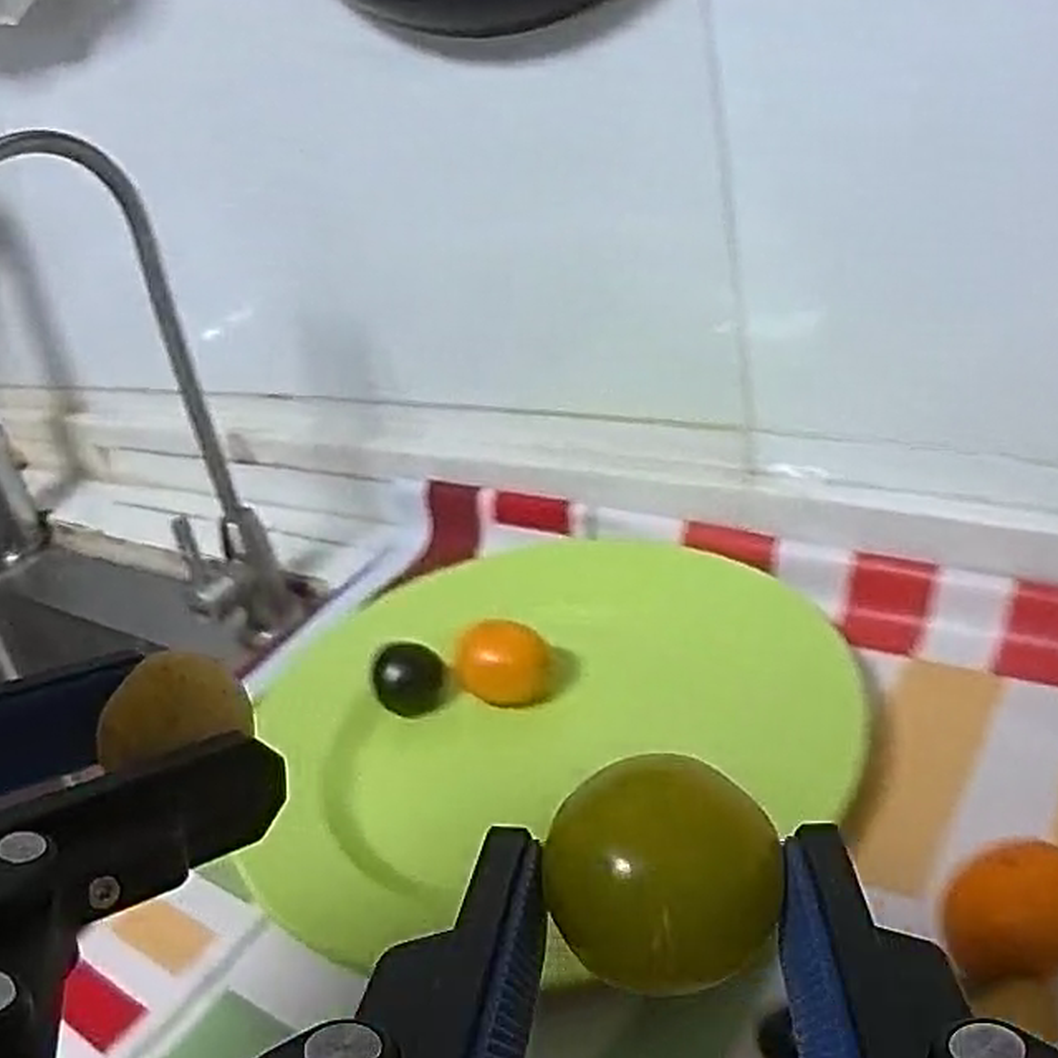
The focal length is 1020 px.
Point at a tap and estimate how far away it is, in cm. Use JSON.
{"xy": [245, 581], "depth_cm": 44.5}
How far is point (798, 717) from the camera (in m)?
0.33
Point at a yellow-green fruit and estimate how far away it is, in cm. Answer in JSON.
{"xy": [659, 858], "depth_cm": 10.6}
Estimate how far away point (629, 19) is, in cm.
32.9
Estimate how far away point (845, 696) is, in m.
0.33
